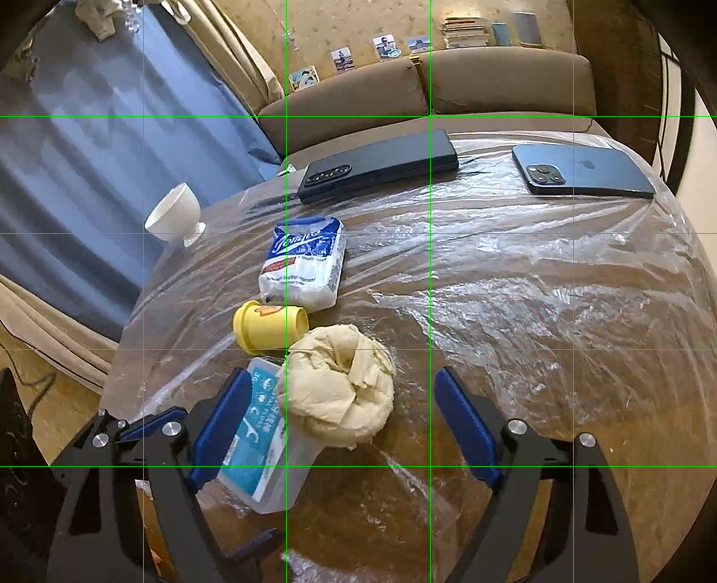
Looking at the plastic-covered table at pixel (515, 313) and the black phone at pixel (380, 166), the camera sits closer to the plastic-covered table.
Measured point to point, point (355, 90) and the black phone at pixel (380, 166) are 1.257 m apart.
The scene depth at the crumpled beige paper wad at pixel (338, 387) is 0.105 m.
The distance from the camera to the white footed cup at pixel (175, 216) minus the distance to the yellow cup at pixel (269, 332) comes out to 0.128 m.
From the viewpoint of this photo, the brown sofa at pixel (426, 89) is 1.009 m away.
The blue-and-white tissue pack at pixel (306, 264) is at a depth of 0.173 m.
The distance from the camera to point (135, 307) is 0.328 m.
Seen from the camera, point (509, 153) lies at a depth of 0.187 m.
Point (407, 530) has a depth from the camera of 0.093 m.
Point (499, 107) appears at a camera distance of 0.908 m.
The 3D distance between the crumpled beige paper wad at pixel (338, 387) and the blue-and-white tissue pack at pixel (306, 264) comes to 0.092 m.
